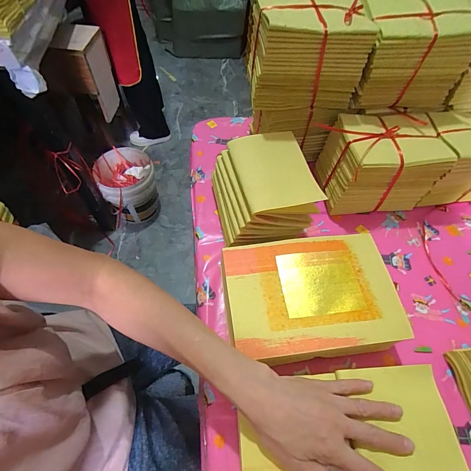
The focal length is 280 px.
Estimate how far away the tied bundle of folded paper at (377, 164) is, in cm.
51.5
